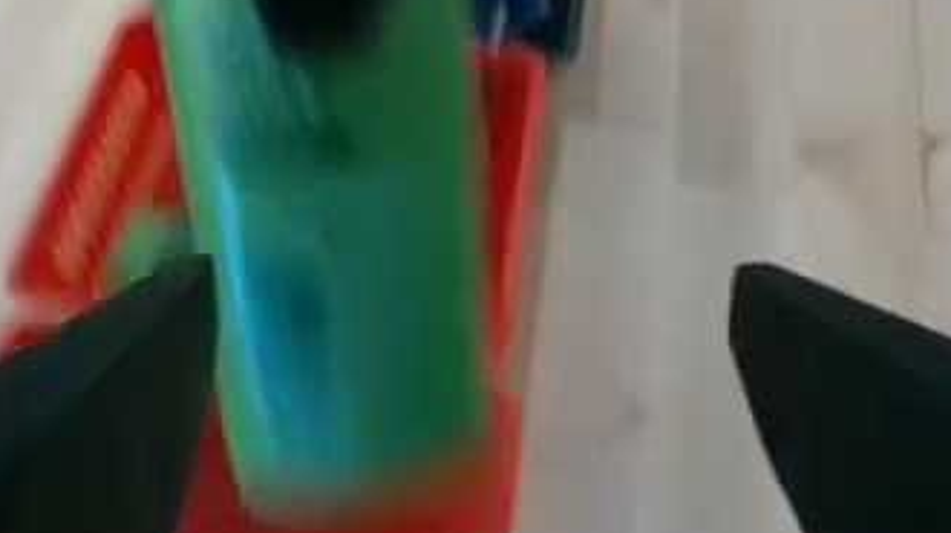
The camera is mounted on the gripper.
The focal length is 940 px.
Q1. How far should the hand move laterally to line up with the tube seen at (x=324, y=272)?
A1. Left 1.9 cm

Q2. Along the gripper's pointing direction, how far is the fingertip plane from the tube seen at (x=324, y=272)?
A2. Approximately 1.0 cm

